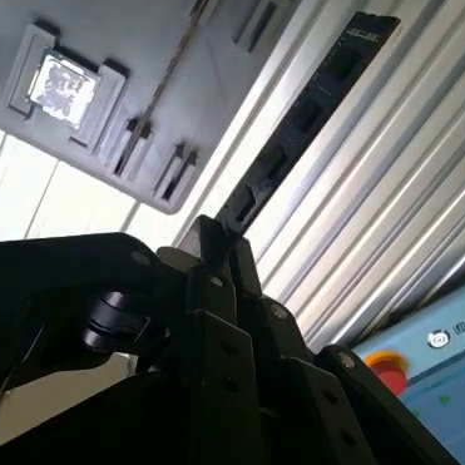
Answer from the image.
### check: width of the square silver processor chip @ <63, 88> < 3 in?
Yes.

